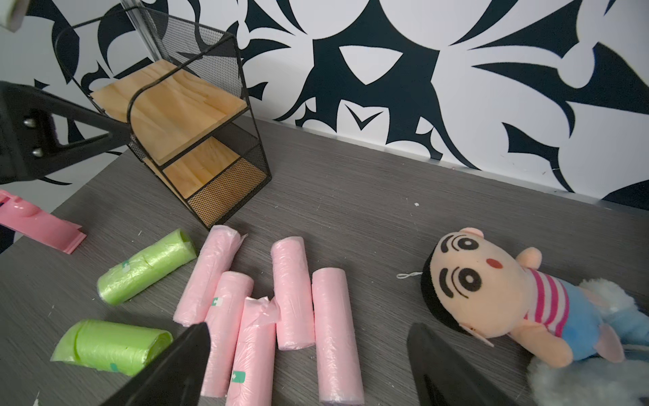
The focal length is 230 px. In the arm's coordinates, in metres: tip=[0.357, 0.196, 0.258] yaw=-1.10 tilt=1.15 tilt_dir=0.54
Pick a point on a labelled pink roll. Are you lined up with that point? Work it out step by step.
Labelled pink roll: pixel (339, 367)
Spot straight below the gripper: (336, 376)
Gap right in the picture ~ 0.004 m
Gap up in the picture ~ 0.007 m
Picture right, in the arm's axes = (cos(yaw), sin(yaw)) = (cos(-1.10), sin(-1.10)) = (0.454, -0.891)
Picture up, in the arm's axes = (-sin(yaw), cos(yaw)) = (0.891, 0.454)
Move = gap right * picture right + gap up * picture up = 0.004 * (0.454, -0.891) + 0.007 * (0.891, 0.454) = (0.008, 0.000) m
Goal = tip + move = (0.357, 0.196) + (0.008, 0.000) = (0.365, 0.196) m
Length of the move = sqrt(0.008**2 + 0.000**2) = 0.008 m
Lined up (within 0.02 m)? 0.008 < 0.02, so yes
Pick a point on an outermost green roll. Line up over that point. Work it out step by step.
Outermost green roll: pixel (156, 261)
Spot straight below the gripper: (336, 376)
Gap right in the picture ~ -0.276 m
Gap up in the picture ~ 0.137 m
Picture right, in the arm's axes = (cos(yaw), sin(yaw)) = (cos(-1.10), sin(-1.10)) = (0.454, -0.891)
Picture up, in the arm's axes = (-sin(yaw), cos(yaw)) = (0.891, 0.454)
Move = gap right * picture right + gap up * picture up = -0.276 * (0.454, -0.891) + 0.137 * (0.891, 0.454) = (-0.003, 0.308) m
Goal = tip + move = (0.357, 0.196) + (-0.003, 0.308) = (0.354, 0.504) m
Length of the move = sqrt((-0.003)**2 + 0.308**2) = 0.308 m
Already lined up (within 0.02 m)? 0.308 >= 0.02, so no
